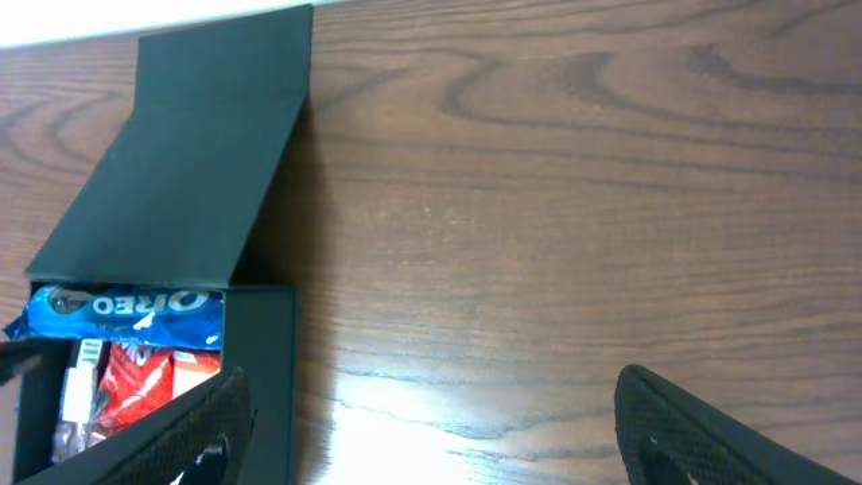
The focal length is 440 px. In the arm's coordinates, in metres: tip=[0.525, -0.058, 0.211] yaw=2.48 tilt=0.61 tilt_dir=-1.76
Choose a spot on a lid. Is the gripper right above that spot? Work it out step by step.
Lid: pixel (154, 228)
Spot straight below the gripper: (522, 323)
Gap right in the picture: about -0.267 m
Gap up in the picture: about 0.066 m
Picture right, in the arm's axes = (cos(yaw), sin(yaw)) = (cos(2.48), sin(2.48)) = (-0.789, 0.614)
Picture up, in the arm's axes = (-sin(yaw), cos(yaw)) = (-0.614, -0.789)
Move = gap right * picture right + gap up * picture up = -0.267 * (-0.789, 0.614) + 0.066 * (-0.614, -0.789) = (0.170, -0.216) m
Target = tip + move = (0.525, -0.058) + (0.170, -0.216) = (0.695, -0.274) m
Length of the move = sqrt(0.170^2 + (-0.216)^2) = 0.275 m
Lined up (within 0.02 m)? 0.275 >= 0.02, so no
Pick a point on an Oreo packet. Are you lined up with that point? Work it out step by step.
Oreo packet: pixel (136, 315)
Spot straight below the gripper: (522, 323)
Gap right in the picture: about -0.268 m
Gap up in the picture: about 0.001 m
Picture right, in the arm's axes = (cos(yaw), sin(yaw)) = (cos(2.48), sin(2.48)) = (-0.789, 0.614)
Picture up, in the arm's axes = (-sin(yaw), cos(yaw)) = (-0.614, -0.789)
Move = gap right * picture right + gap up * picture up = -0.268 * (-0.789, 0.614) + 0.001 * (-0.614, -0.789) = (0.211, -0.165) m
Target = tip + move = (0.525, -0.058) + (0.211, -0.165) = (0.736, -0.223) m
Length of the move = sqrt(0.211^2 + (-0.165)^2) = 0.268 m
Lined up (within 0.02 m)? 0.268 >= 0.02, so no
